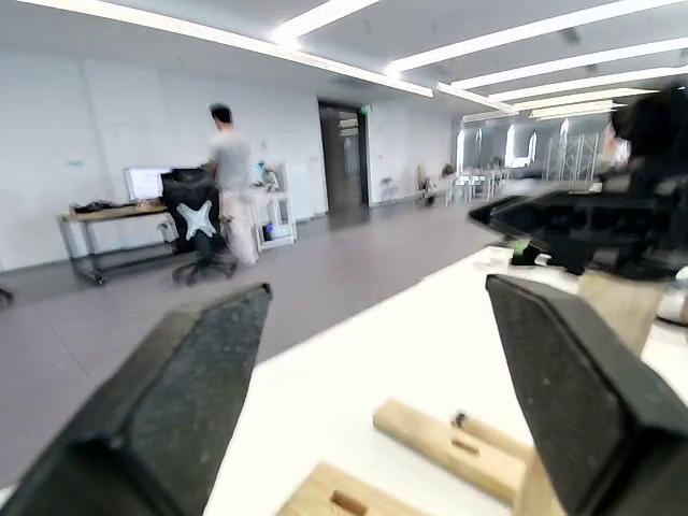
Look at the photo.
(1) The spot at (638, 117) — depth? Answer in a sentence.
Solution: The camera's distance to the spot at (638, 117) comes out to 7.1 inches.
(2) How far is the spot at (550, 341) from me, looking through this camera? Answer in a sentence.
Solution: The range from the camera to the spot at (550, 341) is 2.6 inches.
(3) Which of these is closer to the viewer: the spot at (598, 330) or the spot at (638, 218)? Answer in a sentence.
Solution: Of the spot at (598, 330) and the spot at (638, 218), nearest the camera position is the spot at (598, 330).
(4) Which of these is closer to the viewer: the spot at (406, 444) or the spot at (564, 229)? Answer in a sentence.
Solution: Comparing the spot at (406, 444) and the spot at (564, 229), the smaller distance from the camera belongs to the spot at (564, 229).
(5) Along the viewing direction, how far away is the spot at (638, 235)? Answer in a sentence.
Solution: Relative to the camera, the spot at (638, 235) sits at a depth of 6.7 inches.
(6) Q: distance between the spot at (638, 218) and the spot at (406, 444)? Reply in plain English.
Solution: Straight-line distance, the spot at (638, 218) to the spot at (406, 444): 10.2 inches.
(7) If you measured straight from the spot at (598, 330) to the spot at (550, 341) with a ruler, what would you get? Answer in a sentence.
Solution: Measured in 3D, the distance from the spot at (598, 330) to the spot at (550, 341) is 0.3 inches.
